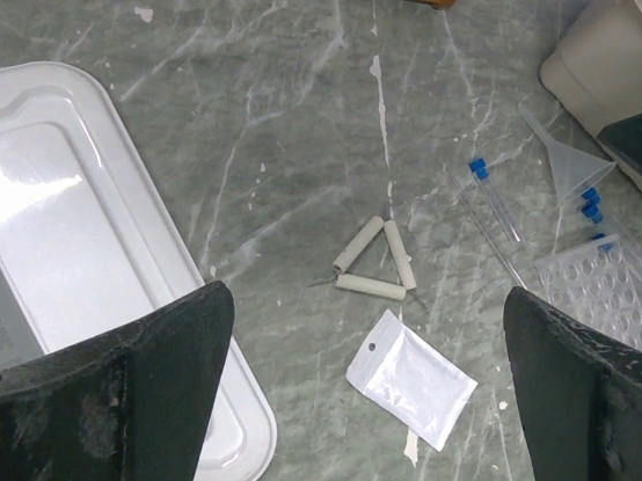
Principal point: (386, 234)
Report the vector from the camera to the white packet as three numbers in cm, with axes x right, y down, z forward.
(1.0, 10.0, 36.8)
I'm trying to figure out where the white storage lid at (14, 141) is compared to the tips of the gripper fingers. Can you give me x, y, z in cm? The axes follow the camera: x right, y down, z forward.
(-21.3, -7.2, 14.1)
